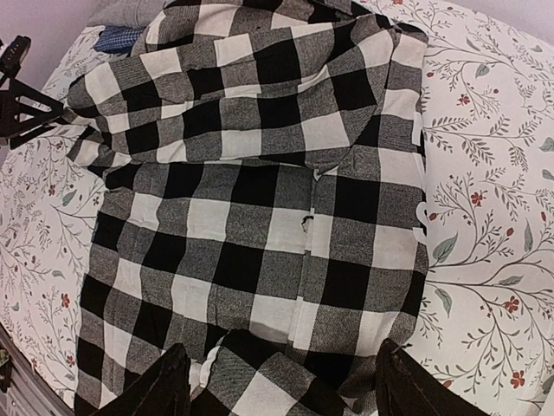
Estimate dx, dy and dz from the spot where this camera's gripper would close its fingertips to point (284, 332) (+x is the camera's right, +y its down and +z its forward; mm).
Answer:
(4, 52, 137)

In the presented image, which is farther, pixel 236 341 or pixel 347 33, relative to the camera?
pixel 347 33

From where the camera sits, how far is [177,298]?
0.830 ft

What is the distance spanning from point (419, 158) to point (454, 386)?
209 mm

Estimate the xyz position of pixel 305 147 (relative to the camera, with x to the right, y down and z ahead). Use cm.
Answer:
(2.4, -5.2, 25.8)

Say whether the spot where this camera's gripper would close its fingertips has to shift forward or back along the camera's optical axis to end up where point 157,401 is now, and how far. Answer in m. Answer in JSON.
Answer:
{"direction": "back", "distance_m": 0.028}

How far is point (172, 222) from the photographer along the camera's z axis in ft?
0.917

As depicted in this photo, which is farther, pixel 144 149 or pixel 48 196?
pixel 48 196

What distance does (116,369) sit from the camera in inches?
9.51

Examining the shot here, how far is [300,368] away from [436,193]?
191 mm

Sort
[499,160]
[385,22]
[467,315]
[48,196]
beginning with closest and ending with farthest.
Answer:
[467,315], [499,160], [385,22], [48,196]

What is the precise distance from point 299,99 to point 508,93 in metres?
0.251

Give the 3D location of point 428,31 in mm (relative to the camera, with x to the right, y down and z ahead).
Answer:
(191, -222, 296)

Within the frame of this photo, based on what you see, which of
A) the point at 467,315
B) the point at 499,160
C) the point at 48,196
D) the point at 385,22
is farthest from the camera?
the point at 48,196

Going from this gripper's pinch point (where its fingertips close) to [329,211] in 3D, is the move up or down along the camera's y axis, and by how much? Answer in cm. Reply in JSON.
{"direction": "up", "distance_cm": 4.8}

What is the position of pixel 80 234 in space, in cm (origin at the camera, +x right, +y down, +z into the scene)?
(-24.6, 3.5, 30.9)

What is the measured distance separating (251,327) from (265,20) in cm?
28.6

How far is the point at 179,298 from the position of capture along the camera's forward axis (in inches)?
9.93

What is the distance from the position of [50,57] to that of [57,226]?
1.419ft

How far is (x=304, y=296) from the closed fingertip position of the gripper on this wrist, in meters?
0.134

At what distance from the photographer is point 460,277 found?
22.0 centimetres

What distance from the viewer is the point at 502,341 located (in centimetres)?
19.4

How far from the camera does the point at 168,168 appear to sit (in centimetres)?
29.6

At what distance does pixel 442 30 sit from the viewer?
0.961 feet

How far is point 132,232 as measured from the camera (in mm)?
283

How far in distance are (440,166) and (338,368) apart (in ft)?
0.665
